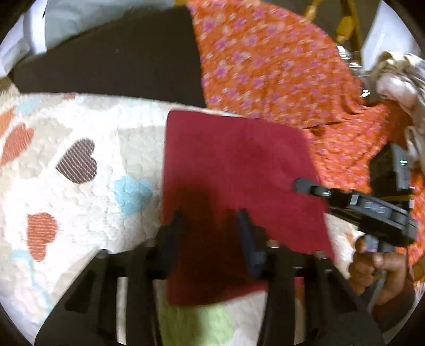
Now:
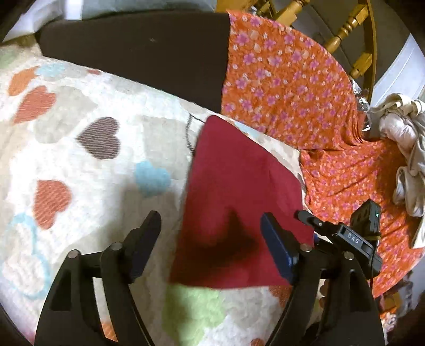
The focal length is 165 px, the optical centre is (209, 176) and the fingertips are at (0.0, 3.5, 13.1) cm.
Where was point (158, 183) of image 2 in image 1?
[140, 198]
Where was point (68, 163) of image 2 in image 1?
[50, 194]
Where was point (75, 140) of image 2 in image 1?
[54, 169]
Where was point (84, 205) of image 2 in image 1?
[70, 233]
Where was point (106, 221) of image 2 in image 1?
[91, 246]
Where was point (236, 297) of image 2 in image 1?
[245, 308]
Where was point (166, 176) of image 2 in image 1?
[148, 188]
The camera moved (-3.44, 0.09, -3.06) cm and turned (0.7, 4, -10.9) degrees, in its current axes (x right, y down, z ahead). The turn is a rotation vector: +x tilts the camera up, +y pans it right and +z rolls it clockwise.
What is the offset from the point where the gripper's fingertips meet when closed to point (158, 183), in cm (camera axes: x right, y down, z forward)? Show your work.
Match in image 1: (140, 198)
Lens distortion: too large to triangulate
Estimated depth ≈ 21.4 cm
Right of the camera ≈ -6.8 cm
Down from the camera ≈ 1.0 cm
Offset = (right, down, depth) − fingertips = (-6.8, 1.0, 21.4) − (0.0, 3.5, 13.1) = (-6.8, -2.5, 8.3) cm
Between the fingers? no
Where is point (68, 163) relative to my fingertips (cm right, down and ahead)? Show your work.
Match in image 1: (50, 194)
Lens distortion: too large to triangulate
Estimated depth ≈ 15.3 cm
Right of the camera ≈ -18.2 cm
Down from the camera ≈ -1.6 cm
Offset = (right, down, depth) − fingertips = (-18.2, -1.6, 15.3) − (0.0, 3.5, 13.1) = (-18.2, -5.1, 2.2) cm
Between the fingers? no
